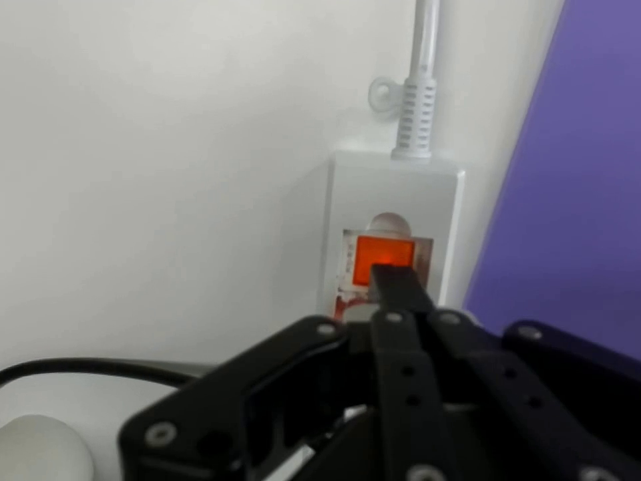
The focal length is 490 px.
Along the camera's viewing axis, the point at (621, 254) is 21.1 cm out.
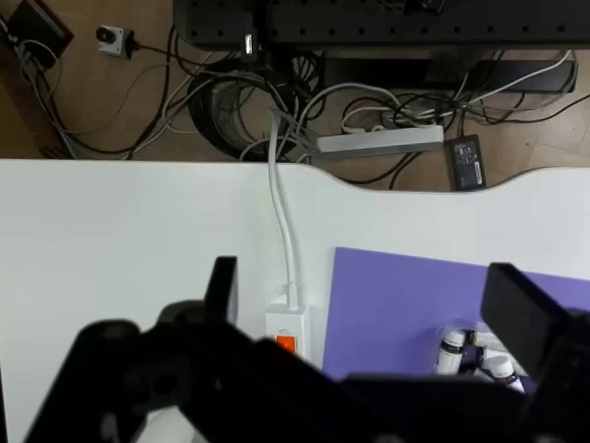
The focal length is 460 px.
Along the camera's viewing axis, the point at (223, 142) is 130.4 cm out.
